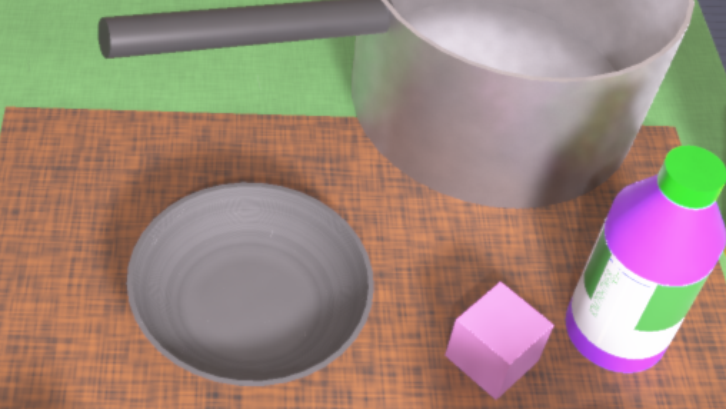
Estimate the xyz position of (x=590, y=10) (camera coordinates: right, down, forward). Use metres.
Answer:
(0.160, -0.136, 0.809)

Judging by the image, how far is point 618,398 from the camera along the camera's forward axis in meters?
0.646

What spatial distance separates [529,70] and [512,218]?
0.131m

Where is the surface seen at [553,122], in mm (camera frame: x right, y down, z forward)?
(109, -47, 661)

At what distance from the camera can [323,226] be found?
671 mm

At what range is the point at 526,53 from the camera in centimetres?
81.0

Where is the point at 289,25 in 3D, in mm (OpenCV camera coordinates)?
(-41, -100, 630)

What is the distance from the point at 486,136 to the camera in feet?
2.210

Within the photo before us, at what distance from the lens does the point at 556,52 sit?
81.4 centimetres

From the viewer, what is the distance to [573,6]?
0.817 metres

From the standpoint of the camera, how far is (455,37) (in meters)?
0.813

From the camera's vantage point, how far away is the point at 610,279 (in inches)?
24.00

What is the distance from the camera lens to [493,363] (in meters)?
0.618
